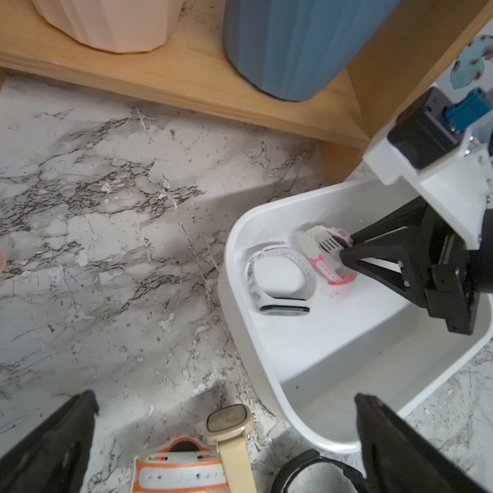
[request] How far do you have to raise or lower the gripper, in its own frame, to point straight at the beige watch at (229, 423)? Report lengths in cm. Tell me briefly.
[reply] You'd move 9 cm down.
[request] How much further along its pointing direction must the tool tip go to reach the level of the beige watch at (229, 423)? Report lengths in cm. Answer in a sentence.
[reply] The approach depth from the fingertips to the beige watch at (229, 423) is about 5 cm.
